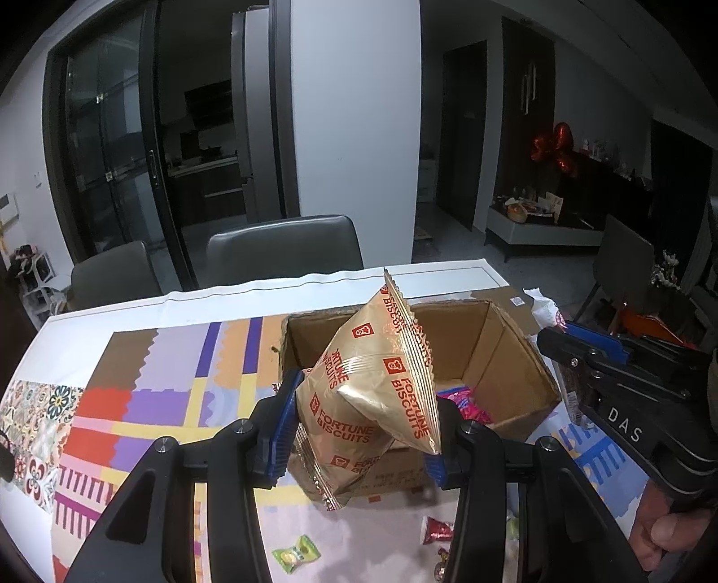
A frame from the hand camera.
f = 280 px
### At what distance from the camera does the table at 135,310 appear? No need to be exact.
53 centimeters from the camera.

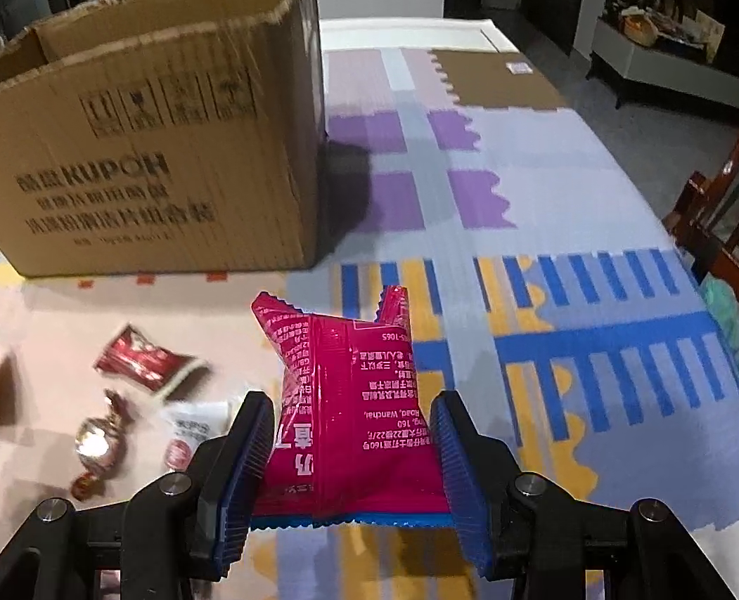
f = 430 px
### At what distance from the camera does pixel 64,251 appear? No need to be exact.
23 centimeters from the camera.

